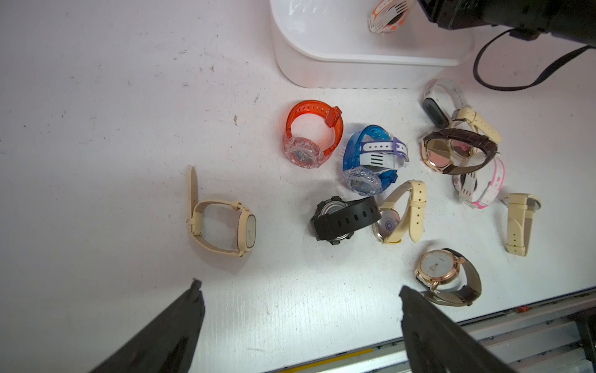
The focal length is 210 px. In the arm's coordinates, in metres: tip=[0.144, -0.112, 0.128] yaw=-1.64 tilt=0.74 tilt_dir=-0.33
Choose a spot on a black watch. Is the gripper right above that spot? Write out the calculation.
Black watch: at (340, 216)
Where the gripper would land: (271, 266)
Gap right in the image ≈ 0.052 m
Gap up in the image ≈ 0.043 m
Image right, in the arm's axes = (cos(yaw), sin(yaw)) = (cos(-1.64), sin(-1.64)) = (-0.069, -0.998)
Image up, in the arm's axes = (-sin(yaw), cos(yaw)) = (0.998, -0.069)
Move = gap right × image right + gap up × image up = 0.052 × (-0.069, -0.998) + 0.043 × (0.998, -0.069) = (0.039, -0.055) m
Target = tip + move = (0.144, -0.112) + (0.039, -0.055) = (0.183, -0.167) m
Length of the move = √(0.039² + (-0.055)²) = 0.067 m
Lined up (within 0.02 m)? 0.067 ≥ 0.02, so no
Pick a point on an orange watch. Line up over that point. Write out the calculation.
Orange watch: at (305, 153)
Where the gripper would land: (271, 266)
Gap right in the image ≈ 0.027 m
Gap up in the image ≈ 0.103 m
Image right, in the arm's axes = (cos(yaw), sin(yaw)) = (cos(-1.64), sin(-1.64)) = (-0.069, -0.998)
Image up, in the arm's axes = (-sin(yaw), cos(yaw)) = (0.998, -0.069)
Move = gap right × image right + gap up × image up = 0.027 × (-0.069, -0.998) + 0.103 × (0.998, -0.069) = (0.101, -0.034) m
Target = tip + move = (0.144, -0.112) + (0.101, -0.034) = (0.245, -0.146) m
Length of the move = √(0.101² + (-0.034)²) = 0.107 m
Already lined up (within 0.02 m)? 0.107 ≥ 0.02, so no
